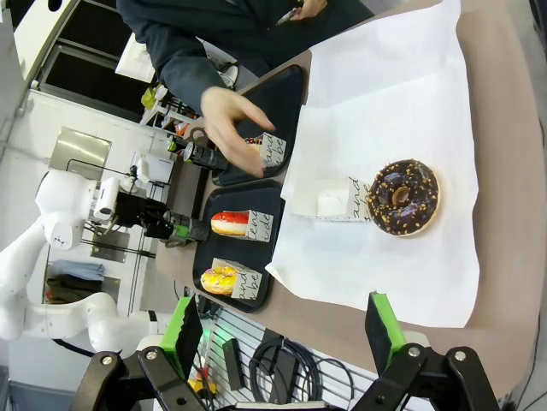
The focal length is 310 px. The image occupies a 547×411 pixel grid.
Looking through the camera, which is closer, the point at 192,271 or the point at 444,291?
the point at 444,291

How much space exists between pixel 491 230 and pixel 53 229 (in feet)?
2.45

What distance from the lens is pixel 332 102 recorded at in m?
0.49

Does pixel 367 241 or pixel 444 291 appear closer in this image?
pixel 444 291

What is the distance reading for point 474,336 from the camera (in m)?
0.26

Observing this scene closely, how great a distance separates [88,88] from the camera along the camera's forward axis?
3405 mm

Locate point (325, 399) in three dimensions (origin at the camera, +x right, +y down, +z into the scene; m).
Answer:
(0.108, 0.397, 0.566)

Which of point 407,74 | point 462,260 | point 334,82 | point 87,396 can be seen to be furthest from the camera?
point 334,82

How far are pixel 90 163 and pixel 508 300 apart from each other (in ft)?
13.84

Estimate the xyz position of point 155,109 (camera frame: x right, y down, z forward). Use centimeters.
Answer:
(-121.5, -105.1, 291.0)

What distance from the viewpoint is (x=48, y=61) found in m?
3.01

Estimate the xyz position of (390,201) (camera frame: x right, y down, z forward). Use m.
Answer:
(0.138, -0.012, 0.352)

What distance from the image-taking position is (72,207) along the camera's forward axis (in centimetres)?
54.8

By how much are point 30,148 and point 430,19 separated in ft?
14.01

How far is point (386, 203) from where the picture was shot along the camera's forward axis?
0.35 metres

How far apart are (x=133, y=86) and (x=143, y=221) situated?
12.978 feet

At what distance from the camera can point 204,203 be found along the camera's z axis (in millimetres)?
856

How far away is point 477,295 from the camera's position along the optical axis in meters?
0.27

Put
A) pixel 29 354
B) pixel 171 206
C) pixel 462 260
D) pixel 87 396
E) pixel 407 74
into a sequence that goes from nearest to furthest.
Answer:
pixel 87 396 → pixel 462 260 → pixel 407 74 → pixel 171 206 → pixel 29 354

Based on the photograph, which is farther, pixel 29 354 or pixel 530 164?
pixel 29 354

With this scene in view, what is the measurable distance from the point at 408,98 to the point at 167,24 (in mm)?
579

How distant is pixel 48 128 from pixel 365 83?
4.14 m

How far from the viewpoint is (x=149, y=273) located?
12.581 feet
